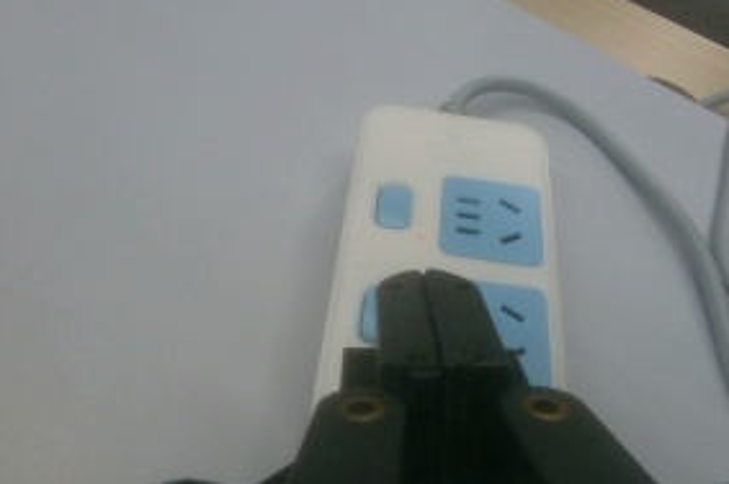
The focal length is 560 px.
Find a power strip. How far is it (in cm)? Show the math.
Pixel: (452, 186)
Opposite edges: (339, 254), (553, 240)
Apparent size = √((553 - 339)² + (254 - 240)²) = 214 px
Real size ≈ 7.1 cm
Depth = focal length · real size / apparent size = 560 · 7.1 / 214 = 18.6 cm
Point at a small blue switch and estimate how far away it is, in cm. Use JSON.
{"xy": [395, 196], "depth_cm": 19.3}
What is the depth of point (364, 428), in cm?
6.7
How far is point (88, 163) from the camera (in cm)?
22.4
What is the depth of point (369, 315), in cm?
16.8
